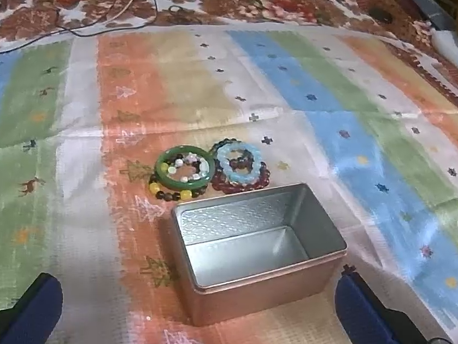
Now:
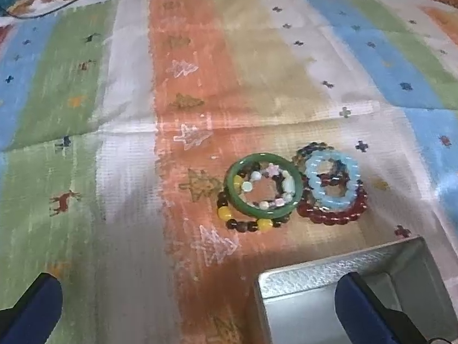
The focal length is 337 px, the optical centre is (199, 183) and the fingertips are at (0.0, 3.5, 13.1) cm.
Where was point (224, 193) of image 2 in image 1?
[154, 175]
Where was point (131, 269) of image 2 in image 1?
[82, 229]
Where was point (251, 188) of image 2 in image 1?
[175, 171]
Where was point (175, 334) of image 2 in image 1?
[116, 269]
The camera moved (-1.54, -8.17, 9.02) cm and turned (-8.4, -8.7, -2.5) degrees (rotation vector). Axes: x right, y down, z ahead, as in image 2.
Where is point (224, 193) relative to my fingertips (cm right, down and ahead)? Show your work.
Match in image 1: (154, 175)
Lens distortion: small
Corrected for the turn = (154, 175) rotated by (8.4, 8.7, 2.5) degrees = (207, 124)
Shift in y = 124 - 193 = -69 px
Pixels from centre = 124 - 183 = -59 px
Depth = (focal length · move down - pixels from centre · move ahead) / shift = (337 · (-8.17) - (-59) · 9.02) / (-69) = (-2753.29 - (-532.18)) / (-69) = -2221.11 / (-69) = 32.2 cm
Right of the camera = (x - centre x) · depth / focal length = (224 - 199) · 32.2 / 337 = 2.4 cm
Down from the camera = (y - centre y) · depth / focal length = (193 - 183) · 32.2 / 337 = 1.0 cm
Offset = (right, down, depth) - fingertips = (2.4, 1.0, 32.2) - (0.0, 3.5, 13.1) = (2.4, -2.5, 19.1) cm
Between the fingers? no
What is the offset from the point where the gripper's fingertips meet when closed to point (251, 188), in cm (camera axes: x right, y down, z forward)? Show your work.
Match in image 1: (175, 171)
Lens distortion: small
Corrected for the turn = (175, 171) rotated by (8.4, 8.7, 2.5) degrees = (228, 121)
Shift in y = 121 - 188 = -67 px
Pixels from centre = 121 - 183 = -62 px
Depth = (focal length · move down - pixels from centre · move ahead) / shift = (337 · (-8.17) - (-62) · 9.02) / (-67) = (-2753.29 - (-559.24)) / (-67) = -2194.05 / (-67) = 32.7 cm
Right of the camera ≈ 5.2 cm
Down from the camera ≈ 0.5 cm
Offset = (right, down, depth) - fingertips = (5.2, 0.5, 32.7) - (0.0, 3.5, 13.1) = (5.2, -3.0, 19.6) cm
Between the fingers? no
